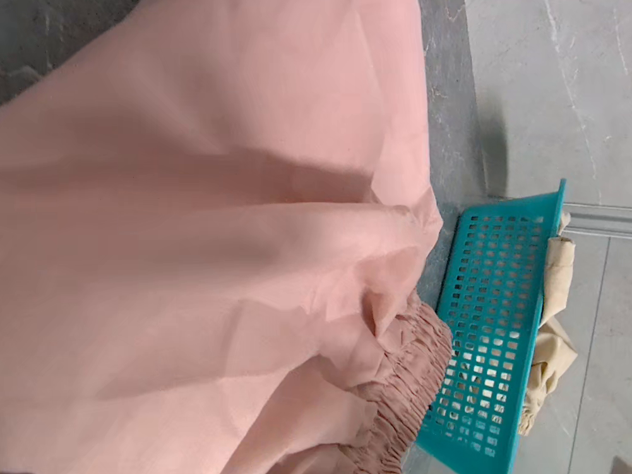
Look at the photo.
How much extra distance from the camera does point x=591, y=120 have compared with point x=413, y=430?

374 mm

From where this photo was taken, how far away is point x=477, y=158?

626 mm

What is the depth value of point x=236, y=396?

128 mm

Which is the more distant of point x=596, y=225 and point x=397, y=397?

Point x=596, y=225

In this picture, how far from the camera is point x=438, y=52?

391 mm

